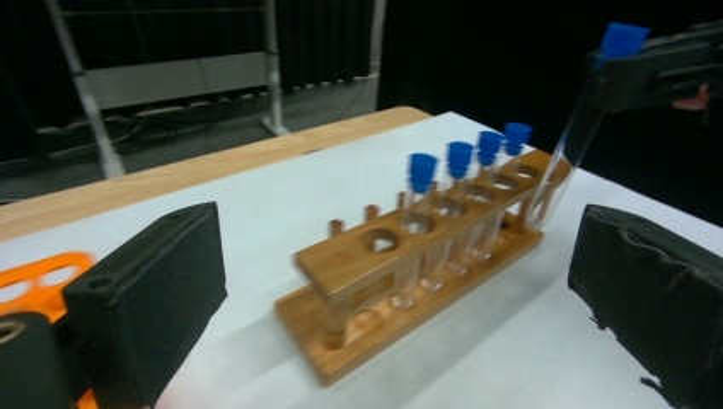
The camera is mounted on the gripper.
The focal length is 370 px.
State how much farther from the camera the surface at (370, 92) is than the surface at (132, 186).
A) 9.977 metres B) 4.545 metres C) 0.943 metres D) 2.070 metres
D

Tell me how far it is between the surface at (227, 198) and the surface at (677, 213).
A) 0.321 metres B) 0.210 metres C) 0.751 metres D) 0.491 metres
D

what is distance between the surface at (370, 92) and the surface at (340, 261)
A) 4.660 metres B) 2.423 metres
B

Range to the surface at (343, 157)?
A) 0.724 metres B) 0.463 metres
B

I want to know how far the surface at (45, 69) is from the camera.
A) 0.797 metres B) 1.649 metres C) 0.385 metres D) 0.186 metres
B

what is distance of the surface at (677, 213) to the camera
A) 0.714 metres B) 0.410 metres
B

